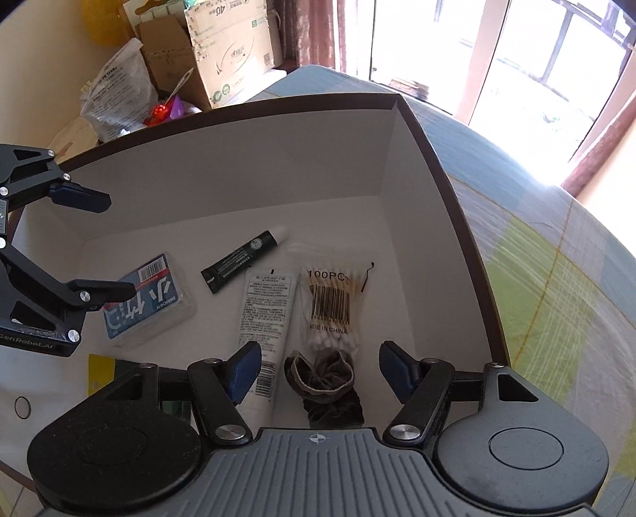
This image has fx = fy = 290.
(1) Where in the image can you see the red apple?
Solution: I can't see the red apple here.
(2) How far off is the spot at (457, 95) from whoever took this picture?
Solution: 126.3 cm
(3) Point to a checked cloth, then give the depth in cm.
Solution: (557, 278), 24.1 cm
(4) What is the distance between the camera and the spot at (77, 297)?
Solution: 12.2 cm
